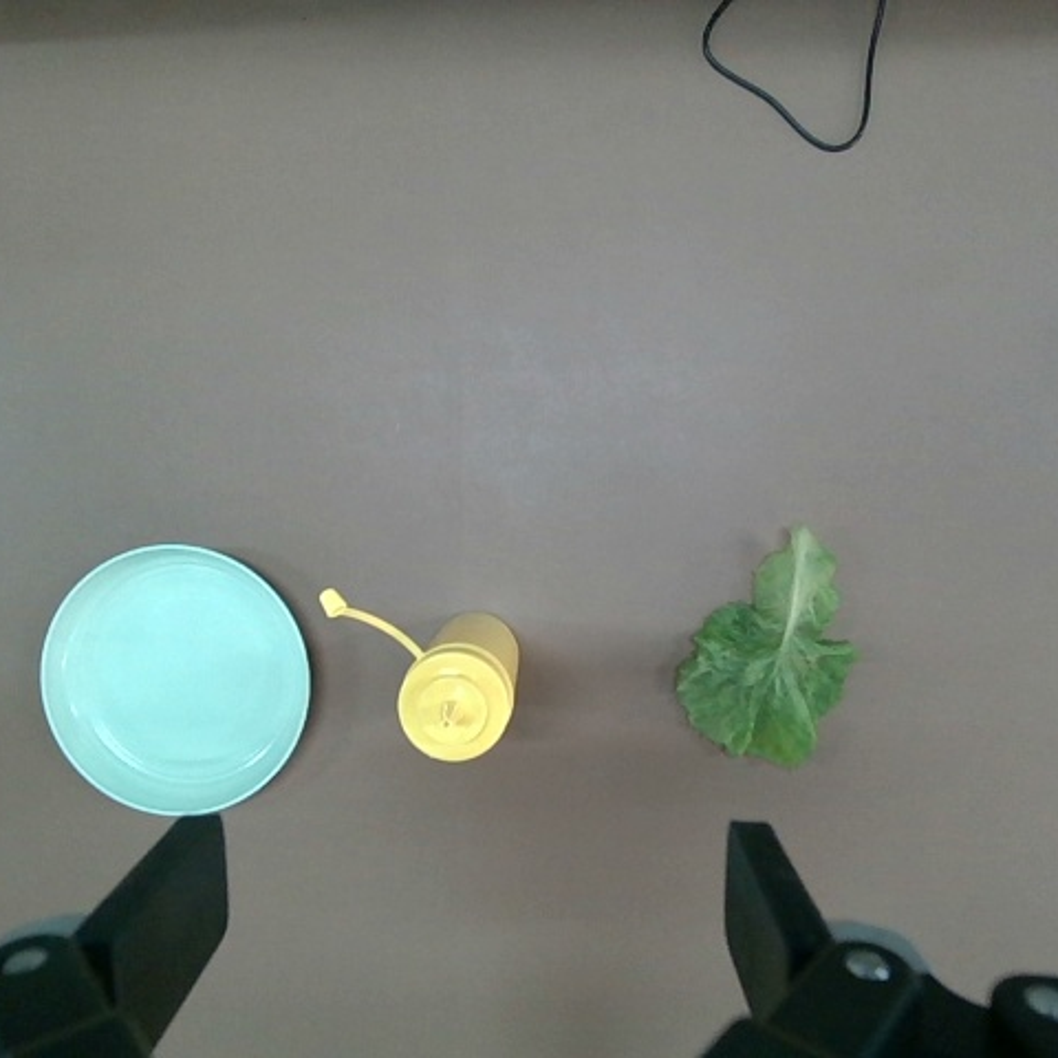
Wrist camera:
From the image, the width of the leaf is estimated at 0.104 m.
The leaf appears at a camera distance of 0.606 m.
